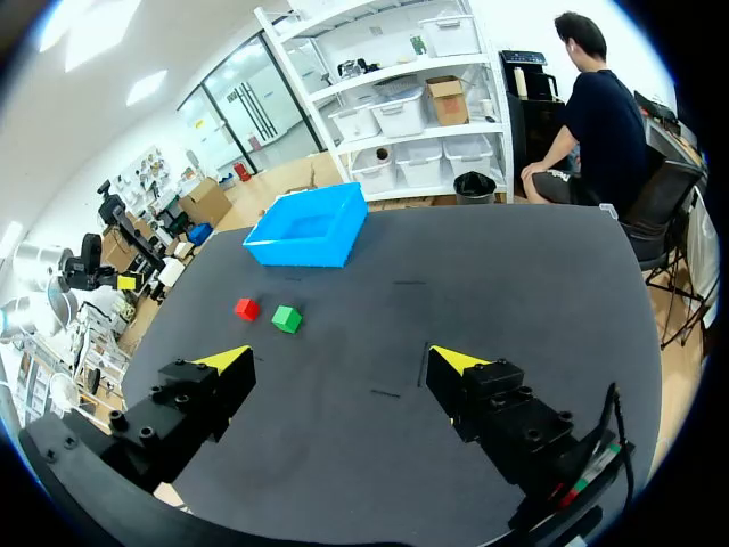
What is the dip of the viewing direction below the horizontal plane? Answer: 45°.
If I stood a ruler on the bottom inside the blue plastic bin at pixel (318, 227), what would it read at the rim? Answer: 7.1 centimetres.
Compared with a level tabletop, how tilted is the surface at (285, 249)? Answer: 85°.
